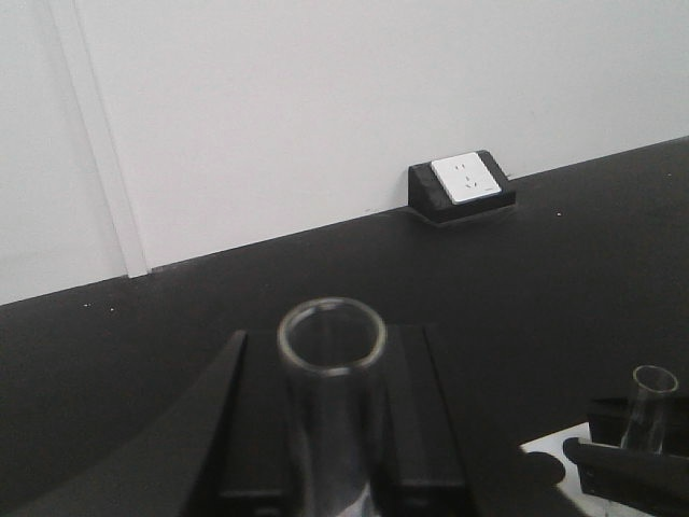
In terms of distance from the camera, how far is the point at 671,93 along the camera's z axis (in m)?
1.010

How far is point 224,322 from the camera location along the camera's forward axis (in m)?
0.620

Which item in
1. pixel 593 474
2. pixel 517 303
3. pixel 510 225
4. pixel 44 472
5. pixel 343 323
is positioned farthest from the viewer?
pixel 510 225

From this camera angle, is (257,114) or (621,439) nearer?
(621,439)

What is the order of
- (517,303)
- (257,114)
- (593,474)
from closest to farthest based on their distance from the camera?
(593,474), (517,303), (257,114)

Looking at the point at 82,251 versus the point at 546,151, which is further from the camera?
the point at 546,151

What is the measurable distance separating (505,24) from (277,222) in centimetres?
46.2

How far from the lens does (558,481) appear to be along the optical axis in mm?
317

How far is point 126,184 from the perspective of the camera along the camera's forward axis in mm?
692

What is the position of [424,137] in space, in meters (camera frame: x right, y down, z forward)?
(0.145, -0.156, 0.842)

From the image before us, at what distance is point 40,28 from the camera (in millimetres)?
591

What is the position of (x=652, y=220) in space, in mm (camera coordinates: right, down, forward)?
(455, -22, 763)

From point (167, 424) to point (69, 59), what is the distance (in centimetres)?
64.1

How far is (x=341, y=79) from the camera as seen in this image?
0.752m

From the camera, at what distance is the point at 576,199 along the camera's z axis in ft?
2.771

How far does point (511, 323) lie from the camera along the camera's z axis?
0.575 metres

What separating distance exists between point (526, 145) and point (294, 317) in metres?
0.923

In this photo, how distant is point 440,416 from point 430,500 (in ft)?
0.050

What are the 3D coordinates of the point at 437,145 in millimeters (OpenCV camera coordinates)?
(168, -145, 857)

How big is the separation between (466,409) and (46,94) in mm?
664

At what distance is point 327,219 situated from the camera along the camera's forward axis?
83.1 centimetres

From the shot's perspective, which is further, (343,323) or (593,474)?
(593,474)

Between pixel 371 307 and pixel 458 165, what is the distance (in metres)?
0.334
